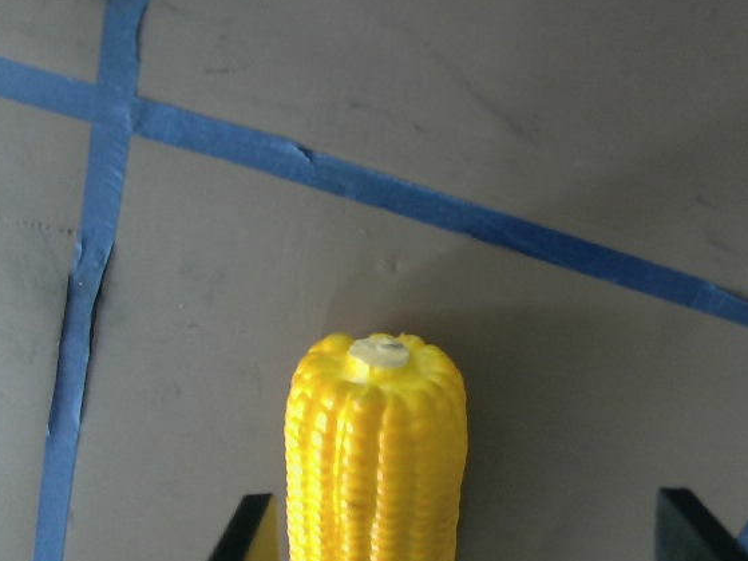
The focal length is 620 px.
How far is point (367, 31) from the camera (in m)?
0.157
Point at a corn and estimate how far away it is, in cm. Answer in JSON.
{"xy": [375, 418], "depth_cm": 15.1}
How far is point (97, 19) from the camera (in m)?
0.155
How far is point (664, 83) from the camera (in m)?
0.163
